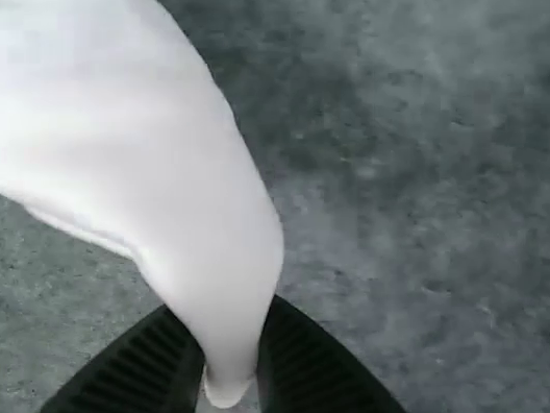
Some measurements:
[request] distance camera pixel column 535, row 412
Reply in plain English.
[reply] About 0.230 meters.
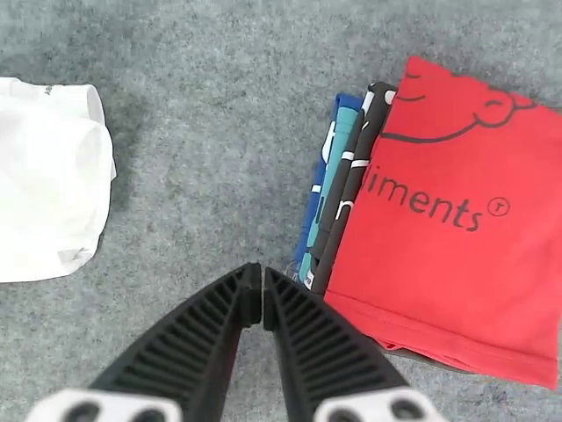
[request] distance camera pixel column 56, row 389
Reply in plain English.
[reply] About 0.270 meters.
